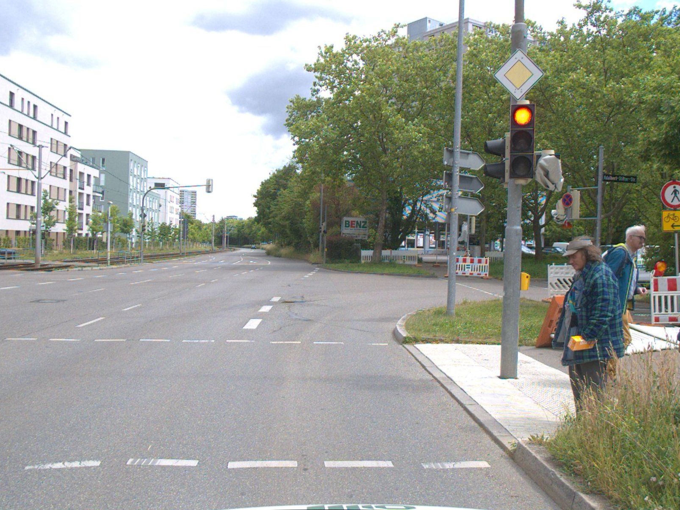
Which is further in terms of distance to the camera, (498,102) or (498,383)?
(498,102)

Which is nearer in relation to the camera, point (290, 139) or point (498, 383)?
point (498, 383)

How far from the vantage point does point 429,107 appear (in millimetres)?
43291

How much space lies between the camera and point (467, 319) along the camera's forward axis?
1329 cm

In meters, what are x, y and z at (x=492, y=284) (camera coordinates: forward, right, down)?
(30.50, 6.76, 1.24)

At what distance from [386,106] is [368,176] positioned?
649cm

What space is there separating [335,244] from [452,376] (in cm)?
4549

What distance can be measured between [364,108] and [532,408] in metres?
37.9

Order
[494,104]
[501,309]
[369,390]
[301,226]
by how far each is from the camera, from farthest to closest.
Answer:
1. [301,226]
2. [494,104]
3. [501,309]
4. [369,390]

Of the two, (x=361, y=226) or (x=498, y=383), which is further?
(x=361, y=226)

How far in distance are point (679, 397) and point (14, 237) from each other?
3188 inches

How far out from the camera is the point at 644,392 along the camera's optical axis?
14.1 ft

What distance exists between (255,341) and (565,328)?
600 centimetres

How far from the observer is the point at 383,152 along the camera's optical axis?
1994 inches

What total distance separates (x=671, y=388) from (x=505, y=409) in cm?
202

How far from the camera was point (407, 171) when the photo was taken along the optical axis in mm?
43888

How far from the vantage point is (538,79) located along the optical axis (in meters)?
7.89

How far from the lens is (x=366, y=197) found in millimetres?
49453

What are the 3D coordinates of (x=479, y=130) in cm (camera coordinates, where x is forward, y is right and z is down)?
(4796, 973, -829)

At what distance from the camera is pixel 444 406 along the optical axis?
22.5 feet

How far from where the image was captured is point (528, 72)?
793cm

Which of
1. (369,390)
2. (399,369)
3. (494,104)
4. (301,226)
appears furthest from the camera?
(301,226)

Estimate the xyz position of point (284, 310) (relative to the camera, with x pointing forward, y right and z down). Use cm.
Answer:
(1605, -129, 124)
